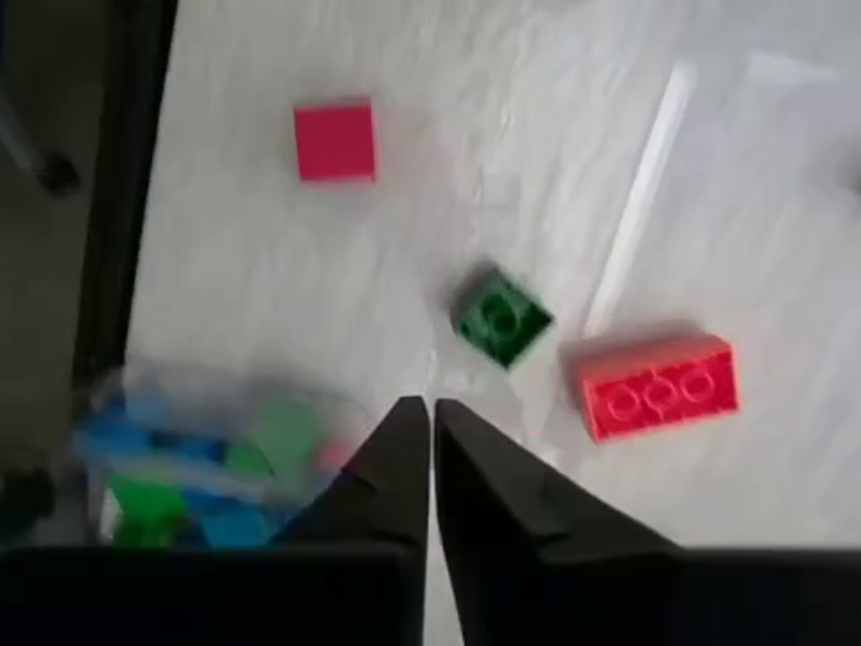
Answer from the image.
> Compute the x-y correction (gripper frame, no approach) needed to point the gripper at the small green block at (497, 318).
Right 4.4 cm; down 3.1 cm.
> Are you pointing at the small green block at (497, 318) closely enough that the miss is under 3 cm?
No.
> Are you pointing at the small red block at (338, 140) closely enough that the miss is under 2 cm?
No.
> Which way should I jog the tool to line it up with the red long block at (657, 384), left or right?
Right.
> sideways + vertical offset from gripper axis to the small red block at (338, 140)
Left 2.4 cm; up 4.3 cm.
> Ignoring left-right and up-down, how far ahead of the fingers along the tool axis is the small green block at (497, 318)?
Roughly 14.3 cm.
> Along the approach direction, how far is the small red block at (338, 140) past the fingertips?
Roughly 14.5 cm.
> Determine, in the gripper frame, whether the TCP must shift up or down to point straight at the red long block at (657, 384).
Down.
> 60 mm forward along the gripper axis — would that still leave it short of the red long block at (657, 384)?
Yes.
